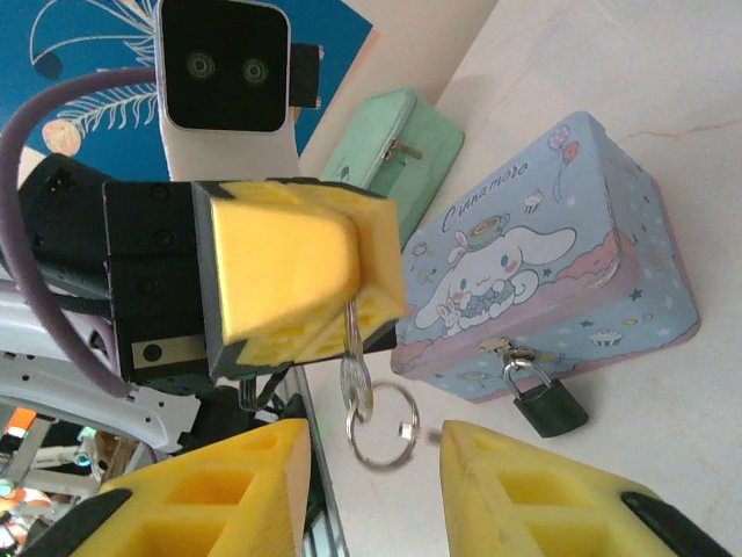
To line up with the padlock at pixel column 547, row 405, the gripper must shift right.
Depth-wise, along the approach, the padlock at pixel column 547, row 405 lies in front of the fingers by 13.3 centimetres.
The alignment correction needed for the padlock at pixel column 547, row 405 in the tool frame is 10.1 centimetres right and 11.0 centimetres down.
